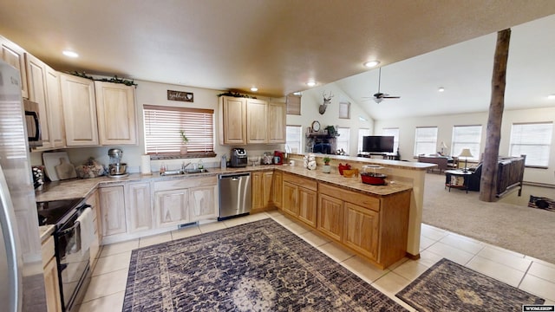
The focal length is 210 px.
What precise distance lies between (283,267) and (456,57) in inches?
279

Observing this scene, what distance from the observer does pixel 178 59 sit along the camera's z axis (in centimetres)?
262

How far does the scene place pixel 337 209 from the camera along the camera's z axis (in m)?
2.85

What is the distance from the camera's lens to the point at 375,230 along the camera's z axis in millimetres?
2377

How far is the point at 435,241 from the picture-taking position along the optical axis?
3.10m

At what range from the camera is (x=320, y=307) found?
75.3 inches

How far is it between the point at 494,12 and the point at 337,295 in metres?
2.72

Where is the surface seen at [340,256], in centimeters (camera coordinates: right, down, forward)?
(82, 132, 272)

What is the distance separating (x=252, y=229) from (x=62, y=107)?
306 centimetres

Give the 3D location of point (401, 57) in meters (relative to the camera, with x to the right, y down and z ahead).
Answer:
(1.50, -1.19, 2.52)

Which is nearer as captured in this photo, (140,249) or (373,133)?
(140,249)

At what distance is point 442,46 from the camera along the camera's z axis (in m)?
2.18

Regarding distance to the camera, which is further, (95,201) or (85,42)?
(95,201)

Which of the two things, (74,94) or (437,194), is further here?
(437,194)

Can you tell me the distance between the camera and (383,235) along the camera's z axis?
93.1 inches

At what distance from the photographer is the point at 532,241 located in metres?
3.10

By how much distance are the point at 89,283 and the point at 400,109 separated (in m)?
11.0

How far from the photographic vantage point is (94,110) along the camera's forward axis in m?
2.98

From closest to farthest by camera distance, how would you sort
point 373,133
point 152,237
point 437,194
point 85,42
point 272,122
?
point 85,42
point 152,237
point 272,122
point 437,194
point 373,133

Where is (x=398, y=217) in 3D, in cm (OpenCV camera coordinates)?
(146, 75, 252)

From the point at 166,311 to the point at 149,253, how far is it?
3.83 ft

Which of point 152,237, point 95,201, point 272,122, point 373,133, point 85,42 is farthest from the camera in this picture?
point 373,133

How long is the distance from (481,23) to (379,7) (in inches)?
38.3
